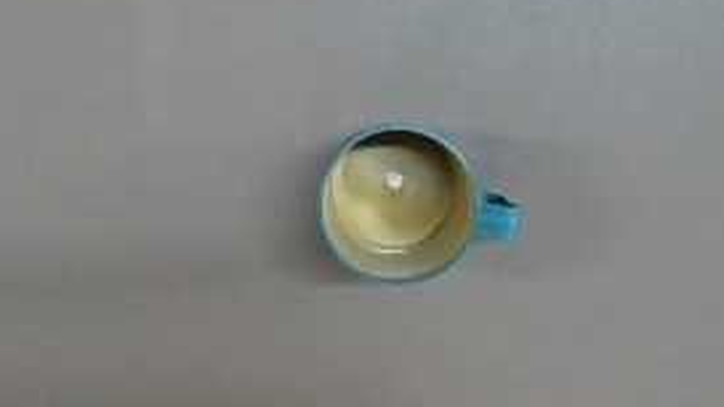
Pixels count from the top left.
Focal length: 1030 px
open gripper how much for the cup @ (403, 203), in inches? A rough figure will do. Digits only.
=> 4
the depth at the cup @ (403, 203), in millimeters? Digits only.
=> 617
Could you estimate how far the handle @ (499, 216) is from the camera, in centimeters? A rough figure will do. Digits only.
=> 60
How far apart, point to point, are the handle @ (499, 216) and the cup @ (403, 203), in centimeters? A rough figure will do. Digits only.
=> 6
